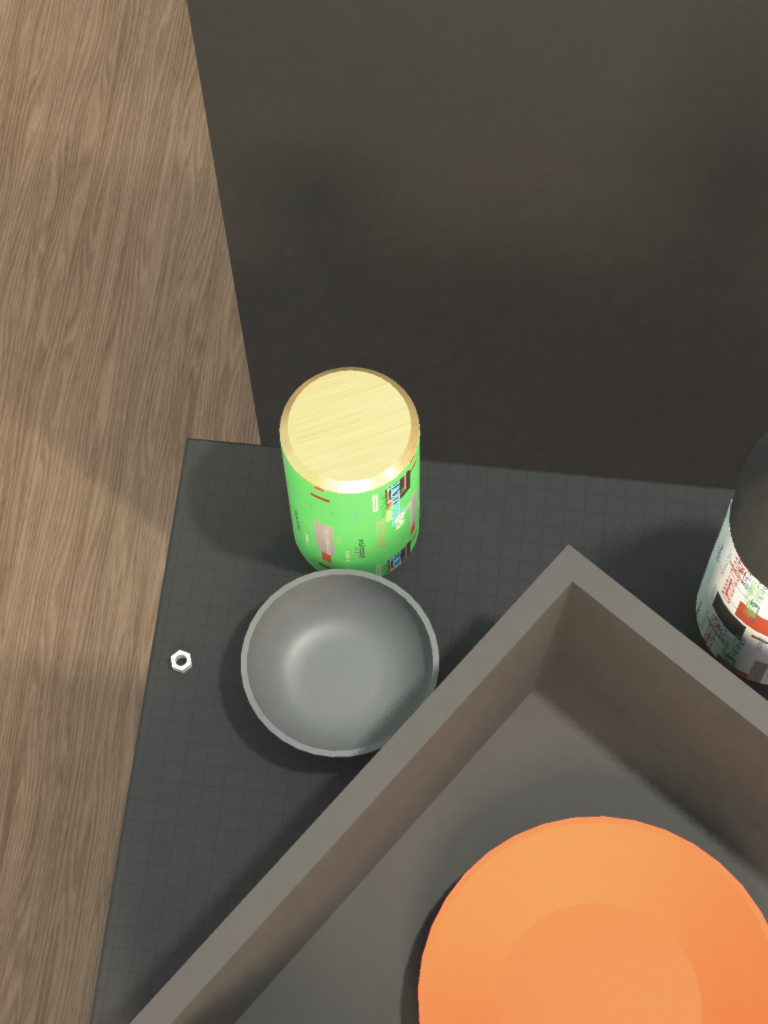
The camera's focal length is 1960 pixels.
Out of the bowl seen at [339, 662] and the spot at [7, 201], closest to the camera is the bowl seen at [339, 662].
Along the viewing axis, the spot at [102, 240] lies beyond the spot at [533, 915] by 110.6 centimetres.
The estimated depth of the nut seen at [177, 657] from the camera is 100.2 centimetres.
By my estimate, the spot at [712, 470] is 142.4 centimetres from the camera.
From the bowl seen at [339, 662] to the can seen at [352, 470] it is 13.0 centimetres.
The spot at [667, 716] is at a depth of 93.2 centimetres.
Of the can seen at [352, 470] and the spot at [10, 716], nearest the camera position is the can seen at [352, 470].
